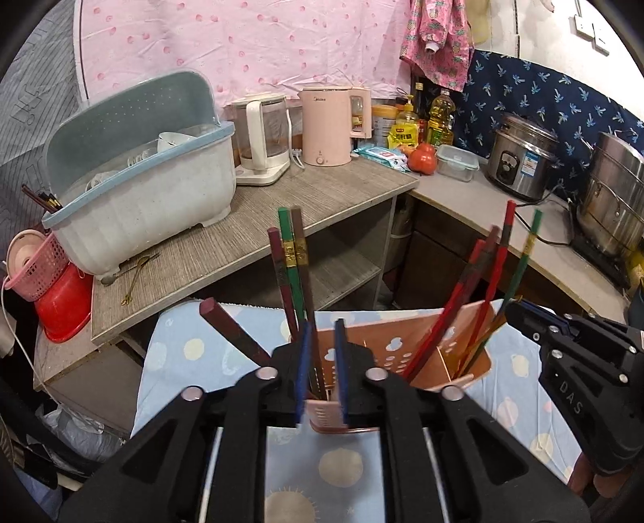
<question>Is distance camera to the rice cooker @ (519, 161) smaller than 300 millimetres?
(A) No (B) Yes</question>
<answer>(A)</answer>
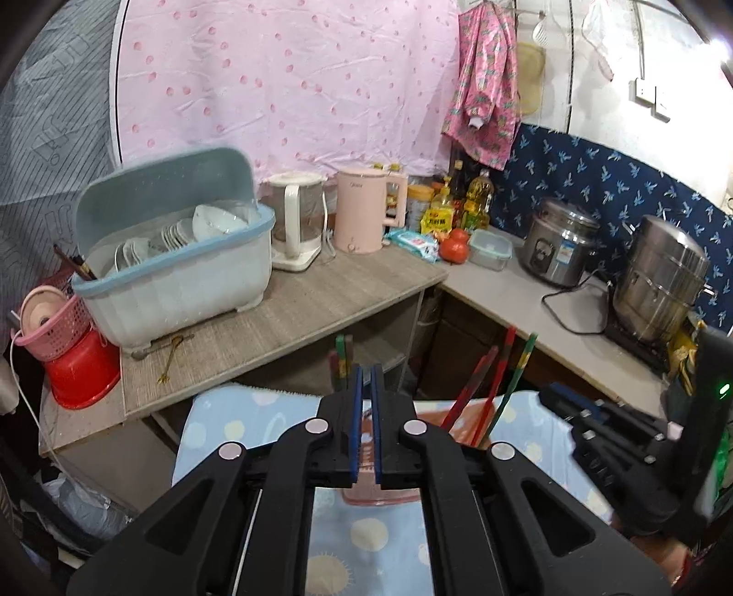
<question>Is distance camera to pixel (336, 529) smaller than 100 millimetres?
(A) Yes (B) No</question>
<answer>(B)</answer>
